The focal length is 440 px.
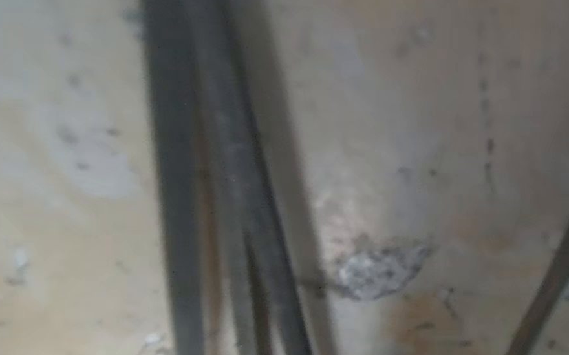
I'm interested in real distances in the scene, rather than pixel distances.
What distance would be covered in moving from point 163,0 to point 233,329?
0.051 metres

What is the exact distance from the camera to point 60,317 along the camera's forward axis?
100 millimetres

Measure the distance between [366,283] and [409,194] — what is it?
0.056ft

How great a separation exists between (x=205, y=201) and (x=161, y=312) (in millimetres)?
27

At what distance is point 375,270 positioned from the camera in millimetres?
68

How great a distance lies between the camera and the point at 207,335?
8.8 centimetres

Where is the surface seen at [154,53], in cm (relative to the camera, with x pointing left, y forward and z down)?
(1.5, 6.5, -1.4)

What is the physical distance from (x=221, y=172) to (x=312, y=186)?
0.013m

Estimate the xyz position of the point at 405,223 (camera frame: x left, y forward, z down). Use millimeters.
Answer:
(-18, 62, 6)

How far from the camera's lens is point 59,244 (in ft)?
0.294

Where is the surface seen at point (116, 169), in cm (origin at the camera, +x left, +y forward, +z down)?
(2.3, 7.7, 0.0)

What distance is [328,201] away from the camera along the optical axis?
66 mm

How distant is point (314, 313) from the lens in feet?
0.249

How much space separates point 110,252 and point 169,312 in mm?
13

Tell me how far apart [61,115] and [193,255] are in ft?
0.082

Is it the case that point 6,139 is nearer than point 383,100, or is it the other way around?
point 383,100

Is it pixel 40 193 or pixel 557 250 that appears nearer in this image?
pixel 557 250

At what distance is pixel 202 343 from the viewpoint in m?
0.087

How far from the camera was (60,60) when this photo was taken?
2.85 inches

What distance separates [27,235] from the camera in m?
0.091
